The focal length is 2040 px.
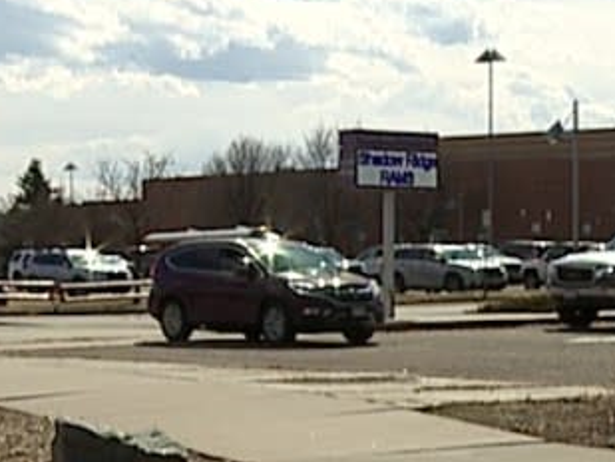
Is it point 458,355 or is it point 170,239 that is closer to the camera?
point 458,355

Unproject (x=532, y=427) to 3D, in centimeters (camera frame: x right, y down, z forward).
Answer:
(181, 158, 1634)

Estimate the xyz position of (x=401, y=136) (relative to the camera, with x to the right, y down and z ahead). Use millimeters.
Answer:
(1744, -1763, 38165)

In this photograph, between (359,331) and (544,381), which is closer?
(544,381)

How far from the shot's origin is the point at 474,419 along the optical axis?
17.0 m

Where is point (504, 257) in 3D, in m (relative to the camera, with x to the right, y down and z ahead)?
(6.57, 0.89, 68.00)

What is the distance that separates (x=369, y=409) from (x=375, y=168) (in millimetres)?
19720

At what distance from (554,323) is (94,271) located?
3305cm

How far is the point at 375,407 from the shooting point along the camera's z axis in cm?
1820

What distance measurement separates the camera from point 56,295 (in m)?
53.2

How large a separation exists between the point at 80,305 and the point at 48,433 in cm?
3364

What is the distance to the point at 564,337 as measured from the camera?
30.5 meters

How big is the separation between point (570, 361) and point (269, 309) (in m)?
6.64

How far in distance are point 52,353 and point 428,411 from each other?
1109 cm

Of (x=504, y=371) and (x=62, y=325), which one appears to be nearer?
(x=504, y=371)

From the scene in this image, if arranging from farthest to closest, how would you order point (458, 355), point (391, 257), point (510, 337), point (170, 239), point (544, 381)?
point (170, 239) > point (391, 257) > point (510, 337) > point (458, 355) > point (544, 381)

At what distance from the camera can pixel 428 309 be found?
43.5 metres

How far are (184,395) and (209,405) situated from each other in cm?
104

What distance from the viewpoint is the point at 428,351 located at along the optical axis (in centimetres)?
2741

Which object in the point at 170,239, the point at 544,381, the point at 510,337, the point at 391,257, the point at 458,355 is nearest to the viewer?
the point at 544,381

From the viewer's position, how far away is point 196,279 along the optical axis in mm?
30707

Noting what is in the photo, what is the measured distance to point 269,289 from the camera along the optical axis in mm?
29893

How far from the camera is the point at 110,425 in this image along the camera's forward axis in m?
16.4
